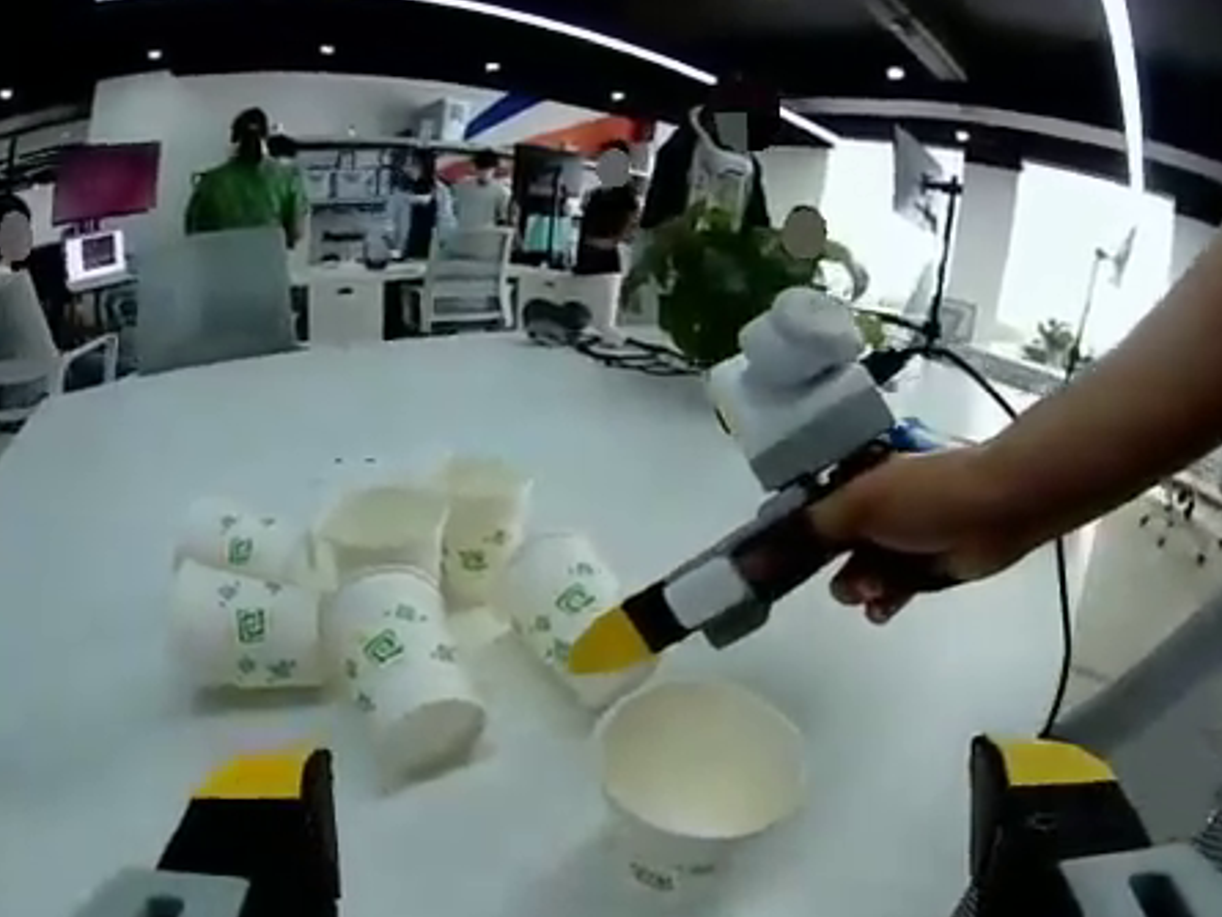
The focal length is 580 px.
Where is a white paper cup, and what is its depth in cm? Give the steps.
Pixel: (558, 588)
Edges: (531, 649), (618, 587)
Size in the image = √((618 − 531)² + (649 − 587)²) = 107 px
True size ≈ 5.8 cm
Depth = focal length × true size ÷ size in the image = 580 × 5.8 ÷ 107 = 31.4 cm
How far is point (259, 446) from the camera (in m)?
0.545
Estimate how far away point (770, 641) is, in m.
0.372
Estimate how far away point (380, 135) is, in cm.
424.6
